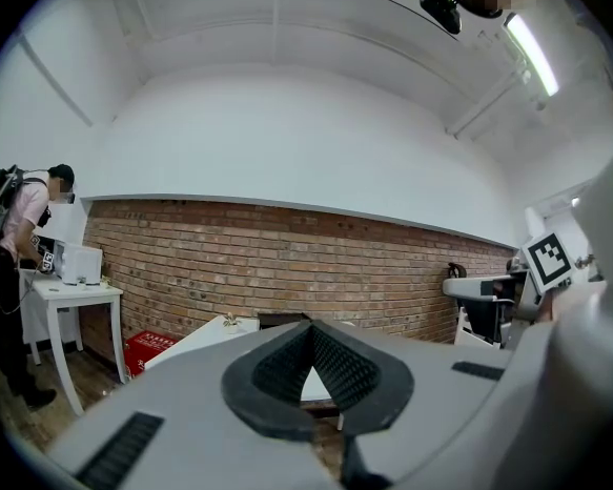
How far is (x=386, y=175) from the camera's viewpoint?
99.9cm

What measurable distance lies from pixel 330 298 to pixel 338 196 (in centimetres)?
62.2

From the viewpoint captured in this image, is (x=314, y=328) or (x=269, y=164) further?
(x=269, y=164)

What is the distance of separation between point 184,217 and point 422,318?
6.111 ft

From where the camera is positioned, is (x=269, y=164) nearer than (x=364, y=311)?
Yes

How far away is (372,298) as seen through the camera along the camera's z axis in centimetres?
98.3

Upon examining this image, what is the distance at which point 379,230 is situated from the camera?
1.071 meters

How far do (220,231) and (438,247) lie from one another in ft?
5.601

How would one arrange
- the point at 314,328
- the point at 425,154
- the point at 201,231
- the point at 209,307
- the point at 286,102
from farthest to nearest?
the point at 425,154 > the point at 286,102 > the point at 201,231 > the point at 209,307 > the point at 314,328

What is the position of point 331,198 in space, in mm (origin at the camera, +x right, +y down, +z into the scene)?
(149, -276, 901)

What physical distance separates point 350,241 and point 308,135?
0.789m

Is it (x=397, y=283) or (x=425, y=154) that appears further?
(x=425, y=154)

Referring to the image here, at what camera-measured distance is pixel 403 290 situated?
1026 mm

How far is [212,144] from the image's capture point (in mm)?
844

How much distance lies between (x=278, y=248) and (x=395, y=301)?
88.6 centimetres

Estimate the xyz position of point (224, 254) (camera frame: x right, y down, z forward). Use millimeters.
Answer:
(-493, 63, 893)

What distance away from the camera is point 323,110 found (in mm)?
1016

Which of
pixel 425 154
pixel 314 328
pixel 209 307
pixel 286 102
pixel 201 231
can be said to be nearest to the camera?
pixel 314 328

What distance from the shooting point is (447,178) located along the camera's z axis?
1138 millimetres

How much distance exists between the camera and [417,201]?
1013mm

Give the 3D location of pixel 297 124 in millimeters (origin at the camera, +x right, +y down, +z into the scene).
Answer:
(-69, -858, 957)

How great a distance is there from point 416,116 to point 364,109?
30.01 inches

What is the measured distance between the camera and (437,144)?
1.208 m
